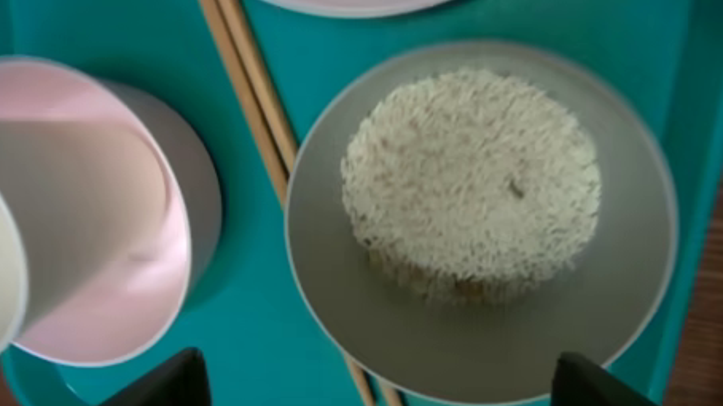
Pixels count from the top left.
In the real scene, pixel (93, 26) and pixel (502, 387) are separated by 0.220 m, point to point.
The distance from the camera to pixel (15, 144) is 0.161 m.
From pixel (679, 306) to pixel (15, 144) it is 0.231 m.
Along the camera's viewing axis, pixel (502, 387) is 0.182 m out.
